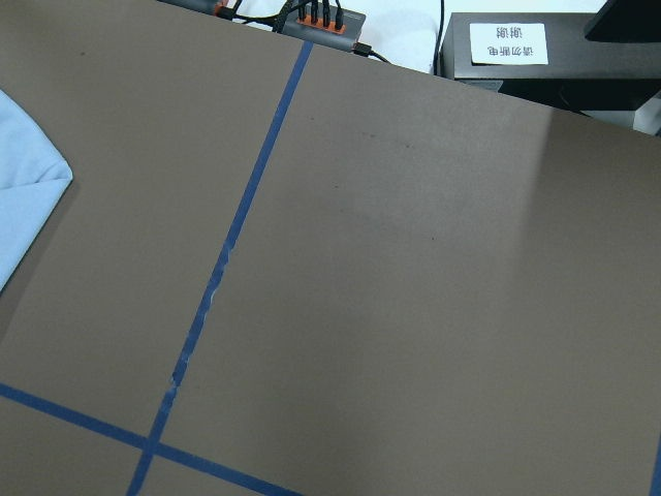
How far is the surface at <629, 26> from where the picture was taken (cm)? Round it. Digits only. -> 44
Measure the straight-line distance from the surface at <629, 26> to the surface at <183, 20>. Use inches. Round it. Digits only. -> 17
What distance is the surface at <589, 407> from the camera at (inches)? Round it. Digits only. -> 16
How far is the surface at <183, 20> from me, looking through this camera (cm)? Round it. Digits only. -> 49
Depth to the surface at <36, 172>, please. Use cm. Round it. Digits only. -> 45
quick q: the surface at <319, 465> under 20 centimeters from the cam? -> nope
